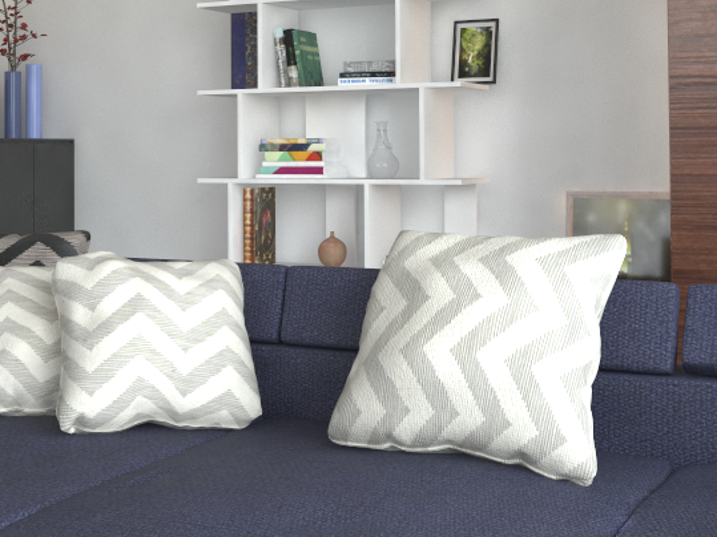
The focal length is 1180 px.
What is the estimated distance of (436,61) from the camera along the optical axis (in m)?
4.59

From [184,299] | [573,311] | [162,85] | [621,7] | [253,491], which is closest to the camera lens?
[253,491]

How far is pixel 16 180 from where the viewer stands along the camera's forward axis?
200 inches

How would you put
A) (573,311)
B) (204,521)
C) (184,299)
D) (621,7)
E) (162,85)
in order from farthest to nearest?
(162,85), (621,7), (184,299), (573,311), (204,521)

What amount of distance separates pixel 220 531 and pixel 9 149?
3.65 m

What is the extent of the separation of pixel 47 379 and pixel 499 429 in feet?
3.09

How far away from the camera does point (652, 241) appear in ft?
14.0

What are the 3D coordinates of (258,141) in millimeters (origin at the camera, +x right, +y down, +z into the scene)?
(-409, -519, 4779)

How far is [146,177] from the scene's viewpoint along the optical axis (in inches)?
207

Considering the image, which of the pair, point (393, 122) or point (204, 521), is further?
point (393, 122)

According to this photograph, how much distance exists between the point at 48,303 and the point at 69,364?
25 cm

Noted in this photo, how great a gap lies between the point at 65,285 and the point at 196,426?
39 centimetres

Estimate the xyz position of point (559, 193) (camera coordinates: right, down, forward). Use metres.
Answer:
(0.75, -0.28, 4.43)

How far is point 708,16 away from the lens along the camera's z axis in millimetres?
3006

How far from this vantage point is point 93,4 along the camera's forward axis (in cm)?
532

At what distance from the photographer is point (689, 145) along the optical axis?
10.0 ft

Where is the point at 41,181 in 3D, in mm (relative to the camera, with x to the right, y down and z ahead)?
(-1413, -388, 5216)

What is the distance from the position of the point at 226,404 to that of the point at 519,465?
62cm

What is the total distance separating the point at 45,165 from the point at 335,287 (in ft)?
10.2

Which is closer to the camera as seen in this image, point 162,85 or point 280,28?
point 280,28

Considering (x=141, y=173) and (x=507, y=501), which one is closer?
(x=507, y=501)

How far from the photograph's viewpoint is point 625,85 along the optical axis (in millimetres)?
4272

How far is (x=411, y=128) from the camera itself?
4.67 meters
